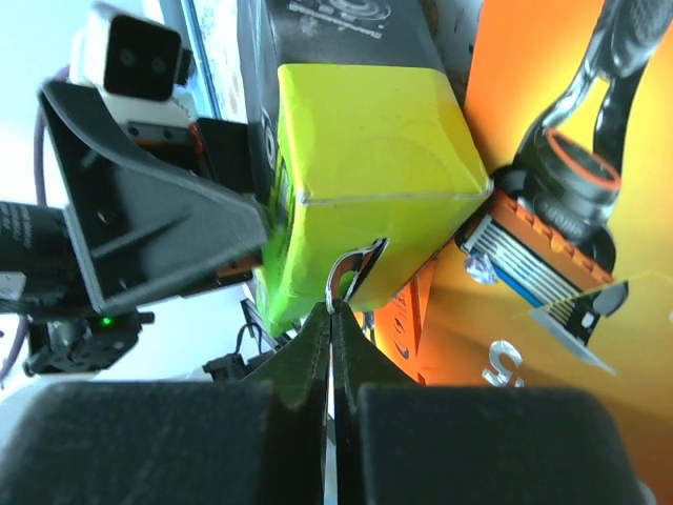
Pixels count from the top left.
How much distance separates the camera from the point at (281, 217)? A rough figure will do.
13 cm.

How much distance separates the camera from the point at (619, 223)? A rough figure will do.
9 cm.

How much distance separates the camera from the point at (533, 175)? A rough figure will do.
11 cm.

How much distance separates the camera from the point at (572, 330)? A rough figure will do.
10 cm.

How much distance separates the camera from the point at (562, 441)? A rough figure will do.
3 cm.

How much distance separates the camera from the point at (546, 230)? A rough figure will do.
11 cm.

